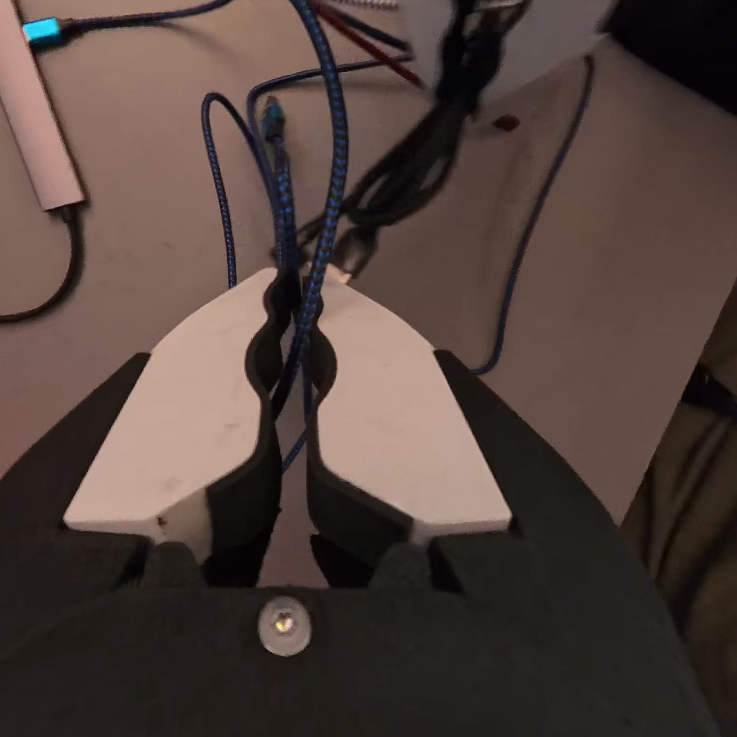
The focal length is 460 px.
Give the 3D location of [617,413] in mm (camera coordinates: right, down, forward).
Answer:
(153, 24, 326)

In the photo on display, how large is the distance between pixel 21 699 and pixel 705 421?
0.437 m

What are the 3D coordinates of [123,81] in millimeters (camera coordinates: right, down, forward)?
(-123, -144, 196)

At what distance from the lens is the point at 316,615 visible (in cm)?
5.5

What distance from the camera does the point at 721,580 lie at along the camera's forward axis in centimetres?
35.4

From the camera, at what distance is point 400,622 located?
0.055 m

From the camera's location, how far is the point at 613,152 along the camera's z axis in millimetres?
281

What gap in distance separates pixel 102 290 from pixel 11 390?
71mm

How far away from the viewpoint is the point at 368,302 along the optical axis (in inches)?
4.33

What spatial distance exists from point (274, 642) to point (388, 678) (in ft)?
0.042

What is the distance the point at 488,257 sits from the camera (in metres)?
0.276

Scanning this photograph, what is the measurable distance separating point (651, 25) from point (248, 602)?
335 millimetres

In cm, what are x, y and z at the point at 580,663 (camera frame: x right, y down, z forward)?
(2.2, 3.1, 5.9)

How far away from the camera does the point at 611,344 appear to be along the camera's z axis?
0.313 m

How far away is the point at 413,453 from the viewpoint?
7.8 cm

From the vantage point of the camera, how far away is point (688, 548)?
0.381 metres

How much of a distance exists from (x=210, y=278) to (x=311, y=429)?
18.2 centimetres
